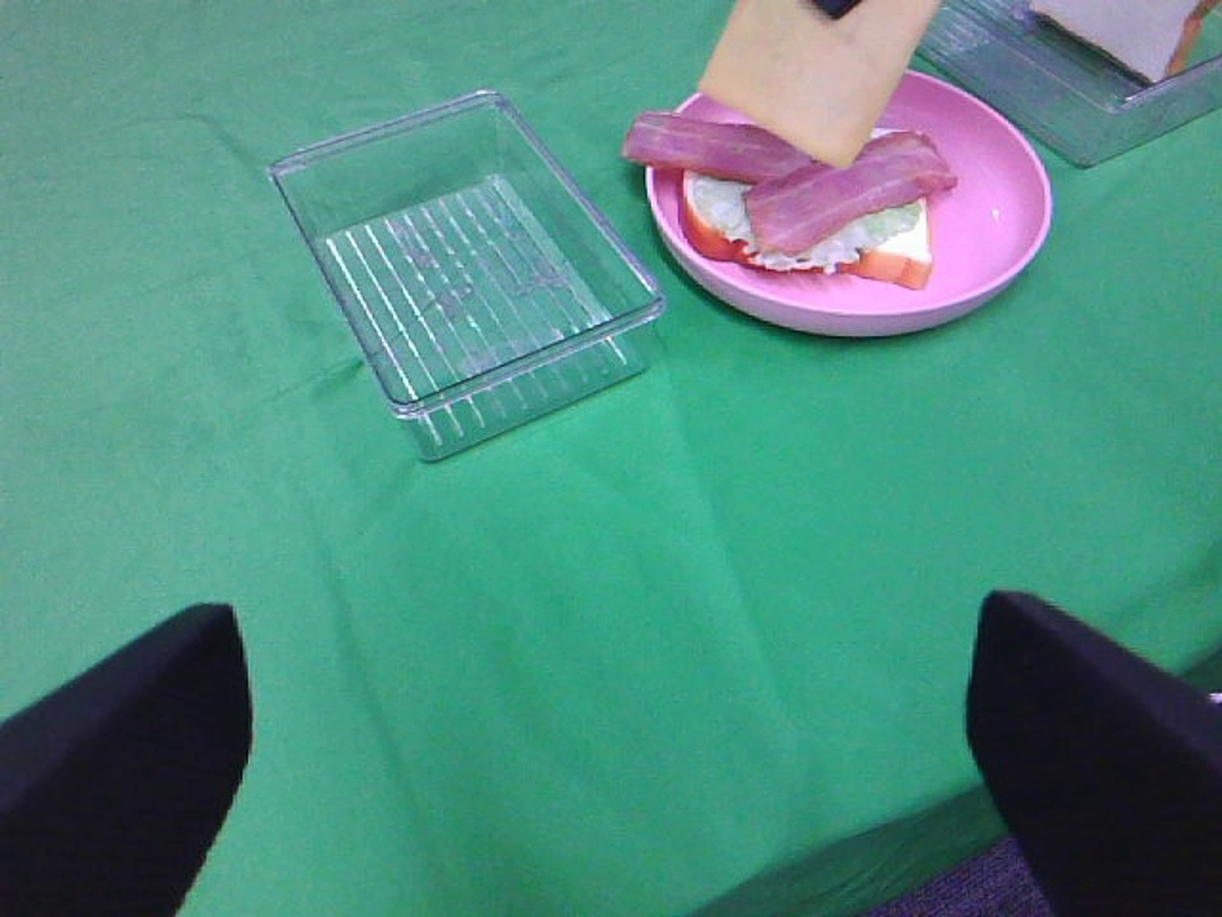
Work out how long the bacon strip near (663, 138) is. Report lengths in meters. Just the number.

0.098

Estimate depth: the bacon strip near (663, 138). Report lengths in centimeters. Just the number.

51.4

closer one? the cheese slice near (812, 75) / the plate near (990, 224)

cheese slice

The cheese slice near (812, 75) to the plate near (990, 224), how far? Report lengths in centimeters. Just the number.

15.5

